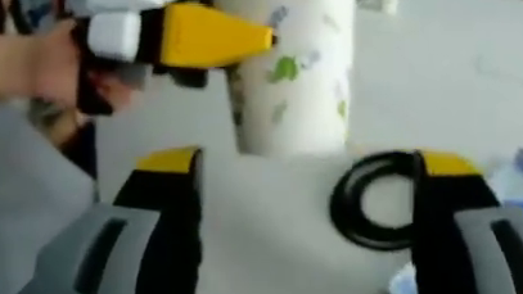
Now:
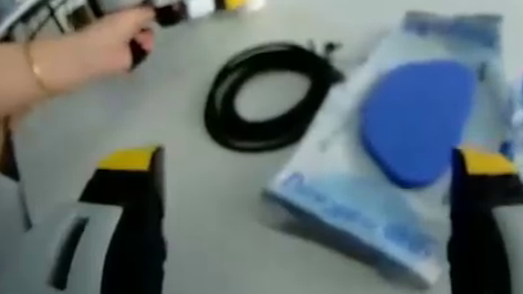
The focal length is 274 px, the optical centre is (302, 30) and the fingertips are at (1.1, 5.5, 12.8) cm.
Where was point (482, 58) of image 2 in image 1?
out of view
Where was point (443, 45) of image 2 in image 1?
out of view
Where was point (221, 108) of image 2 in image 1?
[348, 202]
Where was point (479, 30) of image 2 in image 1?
out of view
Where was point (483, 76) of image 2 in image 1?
out of view
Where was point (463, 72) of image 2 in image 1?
out of view
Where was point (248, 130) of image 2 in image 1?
[370, 229]
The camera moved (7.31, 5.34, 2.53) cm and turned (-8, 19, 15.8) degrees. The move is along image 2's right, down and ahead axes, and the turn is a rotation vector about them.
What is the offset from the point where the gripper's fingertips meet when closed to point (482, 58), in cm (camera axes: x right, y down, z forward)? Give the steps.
In image 1: out of view, so can't triangulate
Estimated depth ≈ 18.7 cm
Right of the camera ≈ 14.7 cm
Down from the camera ≈ 2.3 cm
From the fingertips = (right, down, depth) - fingertips = (14.7, 2.3, 18.7) - (1.1, 5.5, 12.8) = (13.6, -3.2, 5.9) cm
Would closing now pinch that exact spot? no
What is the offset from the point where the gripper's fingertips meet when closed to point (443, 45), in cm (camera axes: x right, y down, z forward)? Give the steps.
In image 1: out of view, so can't triangulate
Estimated depth ≈ 21.6 cm
Right of the camera ≈ 12.4 cm
Down from the camera ≈ 1.3 cm
From the fingertips = (right, down, depth) - fingertips = (12.4, 1.3, 21.6) - (1.1, 5.5, 12.8) = (11.3, -4.2, 8.8) cm
Would closing now pinch that exact spot? no
